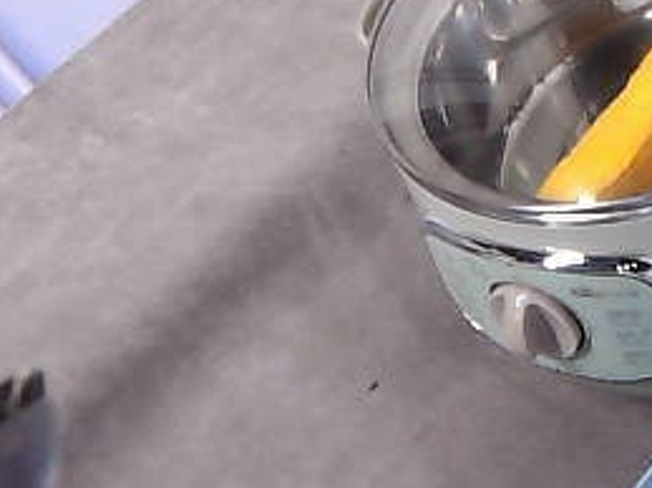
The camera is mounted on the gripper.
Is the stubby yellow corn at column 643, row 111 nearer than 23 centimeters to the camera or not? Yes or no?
no
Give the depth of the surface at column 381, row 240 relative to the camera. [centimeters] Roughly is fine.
62 centimeters
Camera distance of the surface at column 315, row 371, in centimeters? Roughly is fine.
59 centimeters
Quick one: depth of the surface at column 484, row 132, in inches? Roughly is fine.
20 inches
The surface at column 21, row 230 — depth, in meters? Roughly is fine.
0.80 meters
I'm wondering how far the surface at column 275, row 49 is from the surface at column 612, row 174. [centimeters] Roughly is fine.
39 centimeters
